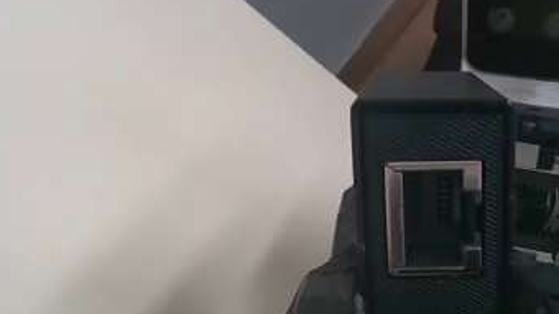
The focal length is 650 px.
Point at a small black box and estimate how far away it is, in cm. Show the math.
Location: (431, 132)
Endpoints: (363, 293), (511, 288)
Apparent size = √((511 - 363)² + (293 - 288)²) = 148 px
Real size ≈ 1.9 cm
Depth = focal length × real size / apparent size = 650 × 1.9 / 148 = 8.3 cm
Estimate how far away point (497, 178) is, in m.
0.084
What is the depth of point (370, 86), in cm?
9.4
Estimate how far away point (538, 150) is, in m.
0.193
